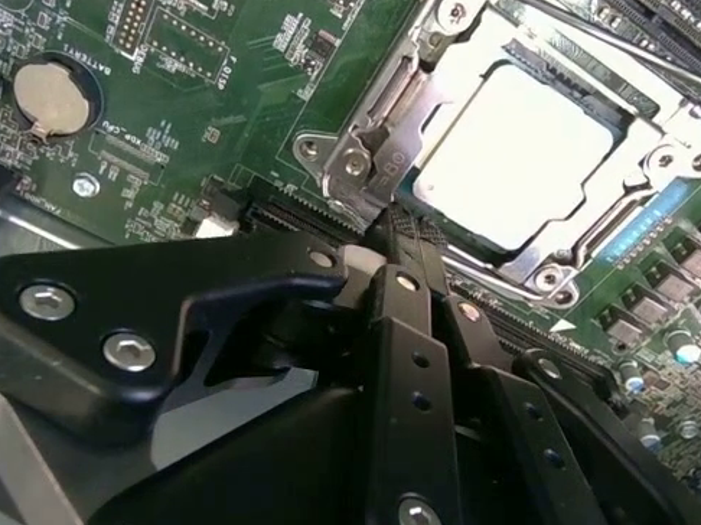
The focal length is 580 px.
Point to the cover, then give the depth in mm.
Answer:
(440, 39), 140 mm

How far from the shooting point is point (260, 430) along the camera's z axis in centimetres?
7.3

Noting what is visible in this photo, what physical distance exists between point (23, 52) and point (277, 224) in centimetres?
8.1

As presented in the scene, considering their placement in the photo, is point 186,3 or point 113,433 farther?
point 186,3

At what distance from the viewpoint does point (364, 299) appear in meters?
0.116

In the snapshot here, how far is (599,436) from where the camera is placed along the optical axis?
100 mm

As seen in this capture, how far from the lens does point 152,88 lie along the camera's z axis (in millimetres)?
157

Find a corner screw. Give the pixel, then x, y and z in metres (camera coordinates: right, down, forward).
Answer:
[354,163], at (0.001, -0.027, 0.158)

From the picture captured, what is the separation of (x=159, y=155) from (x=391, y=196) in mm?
68

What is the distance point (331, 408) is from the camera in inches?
3.23

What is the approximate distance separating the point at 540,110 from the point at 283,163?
7.1 cm

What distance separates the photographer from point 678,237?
0.555 ft

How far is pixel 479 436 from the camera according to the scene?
0.092 m

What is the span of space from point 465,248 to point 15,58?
0.136 metres

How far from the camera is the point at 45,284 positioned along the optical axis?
0.074 m

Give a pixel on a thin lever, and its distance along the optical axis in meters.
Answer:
[592,31], 0.139 meters

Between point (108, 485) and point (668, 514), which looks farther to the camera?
point (668, 514)

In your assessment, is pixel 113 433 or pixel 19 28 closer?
pixel 113 433

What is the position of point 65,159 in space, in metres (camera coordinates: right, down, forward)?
(-0.084, -0.030, 0.170)

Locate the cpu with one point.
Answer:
(517, 147)

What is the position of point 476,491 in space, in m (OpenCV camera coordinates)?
(0.018, 0.032, 0.079)
